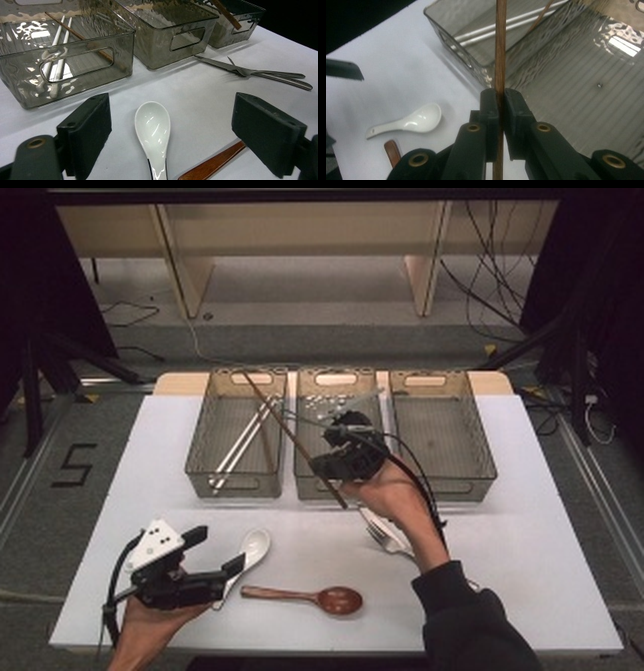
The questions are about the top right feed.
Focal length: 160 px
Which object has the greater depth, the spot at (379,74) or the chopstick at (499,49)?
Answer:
spot at (379,74)
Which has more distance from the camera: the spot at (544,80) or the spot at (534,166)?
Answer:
spot at (544,80)
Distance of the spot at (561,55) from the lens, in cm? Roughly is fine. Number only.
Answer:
27
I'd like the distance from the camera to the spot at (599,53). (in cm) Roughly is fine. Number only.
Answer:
26
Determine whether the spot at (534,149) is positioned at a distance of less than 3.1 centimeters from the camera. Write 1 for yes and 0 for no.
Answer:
0
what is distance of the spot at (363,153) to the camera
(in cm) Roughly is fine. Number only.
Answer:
25
